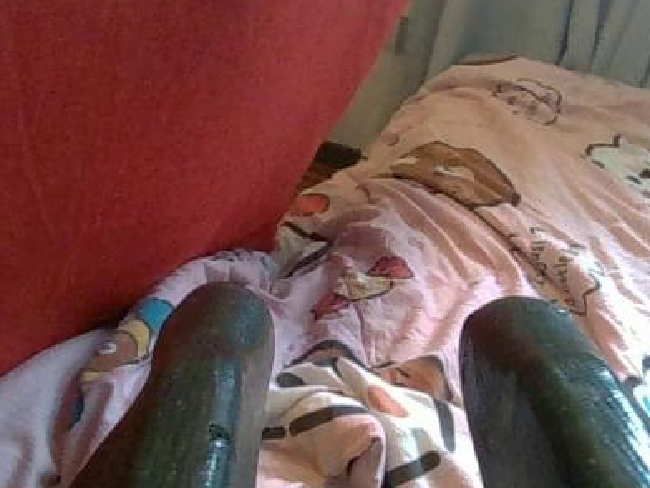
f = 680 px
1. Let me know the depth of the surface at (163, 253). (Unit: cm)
48.8
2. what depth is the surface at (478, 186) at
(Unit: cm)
83.3
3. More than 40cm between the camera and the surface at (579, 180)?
Yes
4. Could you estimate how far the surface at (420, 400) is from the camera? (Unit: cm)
44.9
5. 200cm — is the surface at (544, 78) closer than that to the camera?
Yes
